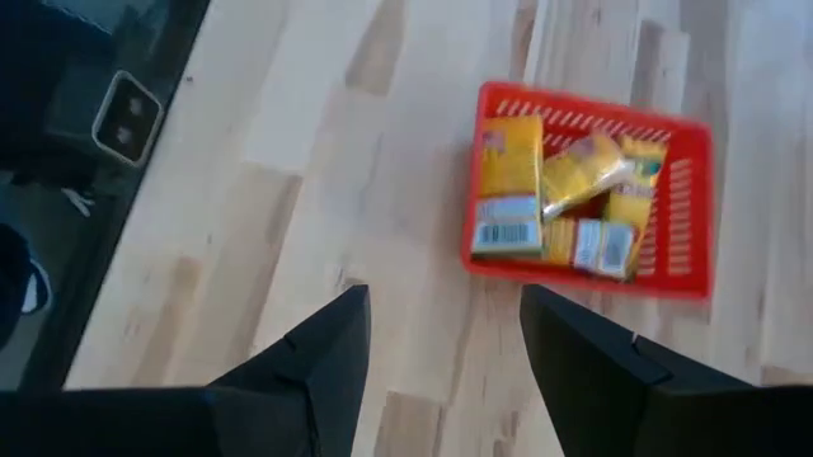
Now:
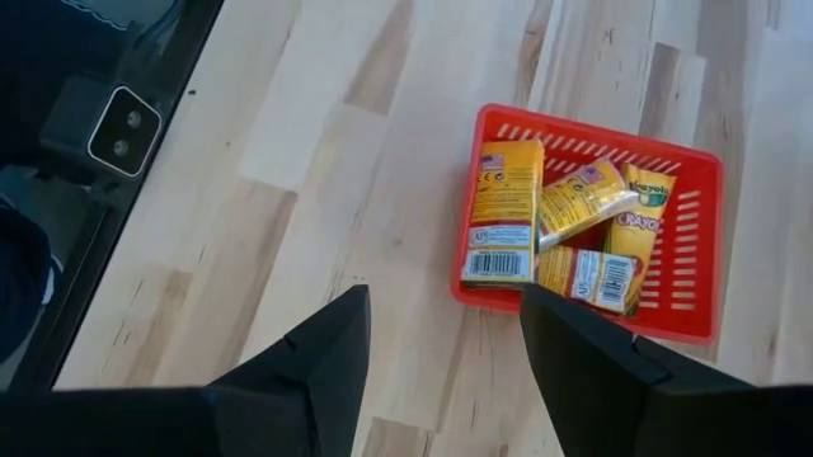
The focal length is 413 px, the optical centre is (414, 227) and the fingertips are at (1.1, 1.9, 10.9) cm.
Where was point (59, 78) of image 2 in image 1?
[58, 66]
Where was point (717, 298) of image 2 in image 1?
[711, 261]
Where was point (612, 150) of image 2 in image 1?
[608, 122]
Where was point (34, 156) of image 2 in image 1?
[27, 154]
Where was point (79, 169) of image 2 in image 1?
[80, 160]
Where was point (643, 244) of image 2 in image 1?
[640, 212]
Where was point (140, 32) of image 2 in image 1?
[136, 18]
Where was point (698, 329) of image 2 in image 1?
[693, 291]
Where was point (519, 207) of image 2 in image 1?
[522, 181]
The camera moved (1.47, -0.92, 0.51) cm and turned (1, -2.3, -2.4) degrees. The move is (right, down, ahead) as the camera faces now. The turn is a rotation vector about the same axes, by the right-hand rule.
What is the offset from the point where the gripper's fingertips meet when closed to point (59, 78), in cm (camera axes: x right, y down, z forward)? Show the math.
In image 1: (58, 66)
Lens distortion: small
With the camera's turn undone = (58, 66) rotated by (-1, 2.3, 2.4) degrees = (95, 65)
Shift in x = 95 - 59 = 36 px
Pixels from centre = 95 - 414 = -319 px
Depth = (focal length * move right - pixels from centre * move ahead) / shift = (413 * 1.47 - (-319) * 0.51) / 36 = (607.11 - (-162.69)) / 36 = 769.8 / 36 = 21.4 cm
Right of the camera: about -18.7 cm
Down from the camera: about -7.9 cm
From the fingertips = (right, down, depth) - fingertips = (-18.7, -7.9, 21.4) - (1.1, 1.9, 10.9) = (-19.8, -9.8, 10.5) cm
Between the fingers? no
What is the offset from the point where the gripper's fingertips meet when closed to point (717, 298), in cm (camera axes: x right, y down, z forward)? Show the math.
In image 1: (711, 261)
Lens distortion: small
With the camera's turn undone = (711, 261) rotated by (-1, 2.3, 2.4) degrees = (736, 283)
Shift in x = 736 - 717 = 19 px
Pixels from centre = 736 - 414 = 322 px
Depth = (focal length * move right - pixels from centre * move ahead) / shift = (413 * 1.47 - 322 * 0.51) / 19 = (607.11 - 164.22) / 19 = 442.89 / 19 = 23.3 cm
Right of the camera: about 17.3 cm
Down from the camera: about 4.1 cm
From the fingertips = (right, down, depth) - fingertips = (17.3, 4.1, 23.3) - (1.1, 1.9, 10.9) = (16.2, 2.2, 12.4) cm
Between the fingers? no
